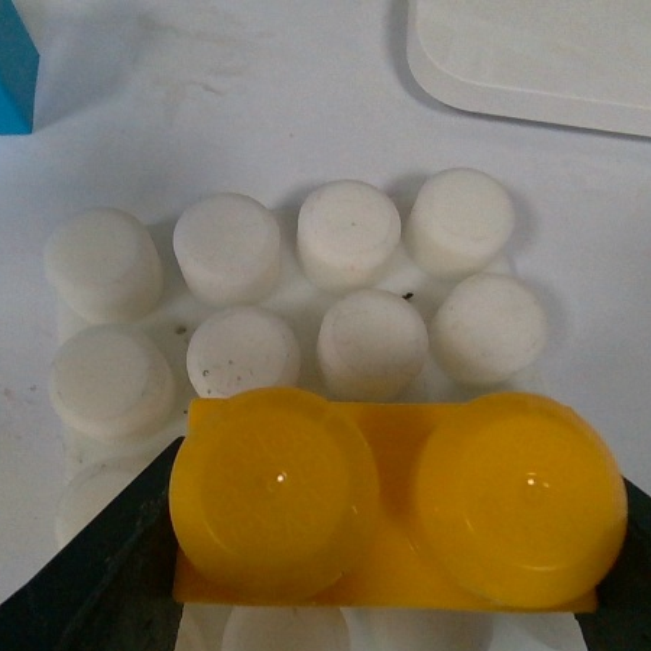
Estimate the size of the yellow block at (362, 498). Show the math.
Actual size: about 5.7 cm
Edge pixels: (171, 495), (625, 504)
Size in pixels = sqrt((625 - 171)^2 + (504 - 495)^2) = 454 px
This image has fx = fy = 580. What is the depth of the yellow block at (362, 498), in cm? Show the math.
Depth = focal length * actual size / size in pixels = 580 * 5.7 / 454 = 7.3 cm
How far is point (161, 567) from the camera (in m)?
0.076
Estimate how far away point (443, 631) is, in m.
0.118
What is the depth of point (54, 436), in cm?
14.7
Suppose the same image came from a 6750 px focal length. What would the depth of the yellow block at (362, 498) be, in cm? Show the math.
Depth = focal length * actual size / size in pixels = 6750 * 5.7 / 454 = 84.7 cm
